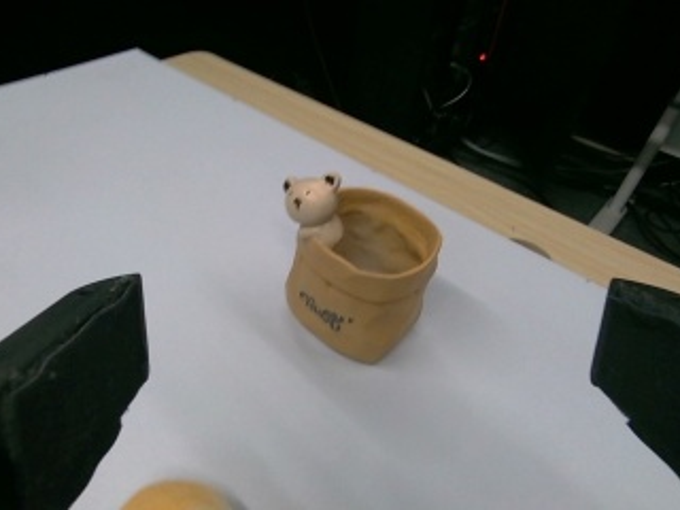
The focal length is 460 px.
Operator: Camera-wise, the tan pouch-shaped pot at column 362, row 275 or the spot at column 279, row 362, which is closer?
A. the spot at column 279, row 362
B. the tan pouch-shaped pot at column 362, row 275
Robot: B. the tan pouch-shaped pot at column 362, row 275
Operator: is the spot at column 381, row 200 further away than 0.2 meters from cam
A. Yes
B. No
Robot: A. Yes
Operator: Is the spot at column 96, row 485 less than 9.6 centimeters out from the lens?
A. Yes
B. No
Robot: B. No
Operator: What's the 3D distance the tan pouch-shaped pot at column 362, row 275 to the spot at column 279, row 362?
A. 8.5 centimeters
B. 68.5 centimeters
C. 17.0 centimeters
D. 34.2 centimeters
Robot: A. 8.5 centimeters
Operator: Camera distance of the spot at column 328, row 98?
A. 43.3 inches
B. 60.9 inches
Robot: B. 60.9 inches
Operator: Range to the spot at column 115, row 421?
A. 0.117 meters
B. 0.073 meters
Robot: B. 0.073 meters
